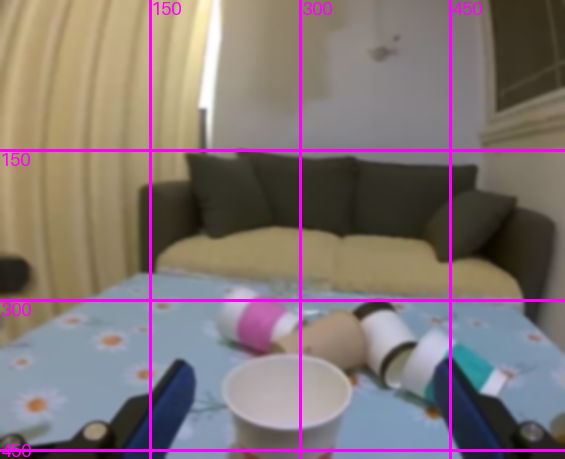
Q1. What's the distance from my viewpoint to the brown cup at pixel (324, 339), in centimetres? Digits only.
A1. 31.0

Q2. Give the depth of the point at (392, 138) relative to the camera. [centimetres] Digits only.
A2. 149.7

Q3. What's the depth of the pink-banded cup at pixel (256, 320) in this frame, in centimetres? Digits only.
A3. 36.5

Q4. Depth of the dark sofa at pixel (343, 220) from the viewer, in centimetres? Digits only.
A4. 136.4

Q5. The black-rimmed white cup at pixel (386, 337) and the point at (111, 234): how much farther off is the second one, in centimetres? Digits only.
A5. 81.7

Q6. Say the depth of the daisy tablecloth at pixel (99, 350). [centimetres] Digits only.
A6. 35.1

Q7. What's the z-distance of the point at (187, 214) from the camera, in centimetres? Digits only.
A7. 114.2

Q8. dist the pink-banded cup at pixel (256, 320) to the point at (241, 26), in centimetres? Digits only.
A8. 178.9

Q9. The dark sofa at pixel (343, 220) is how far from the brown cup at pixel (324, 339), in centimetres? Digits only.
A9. 108.4

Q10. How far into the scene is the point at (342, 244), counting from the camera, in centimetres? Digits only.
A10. 116.4

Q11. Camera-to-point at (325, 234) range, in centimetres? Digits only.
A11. 130.5

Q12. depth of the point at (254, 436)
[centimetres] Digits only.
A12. 14.7

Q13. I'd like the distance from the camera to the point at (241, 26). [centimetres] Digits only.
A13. 162.4

